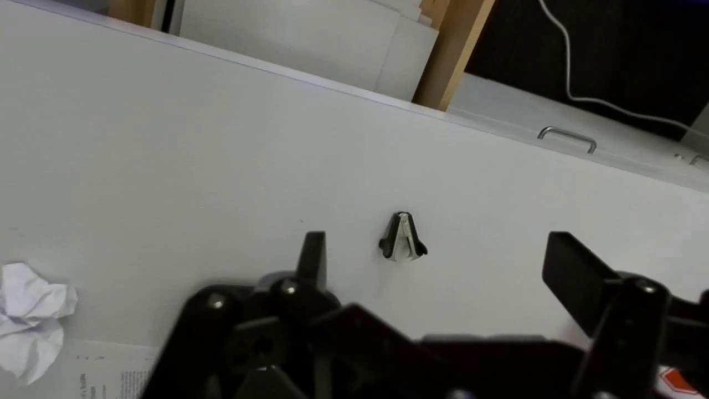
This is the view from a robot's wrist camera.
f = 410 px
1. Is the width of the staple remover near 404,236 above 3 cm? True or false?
true
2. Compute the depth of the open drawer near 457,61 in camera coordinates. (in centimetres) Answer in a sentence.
Relative to the camera, the open drawer near 457,61 sits at a depth of 42.5 cm.
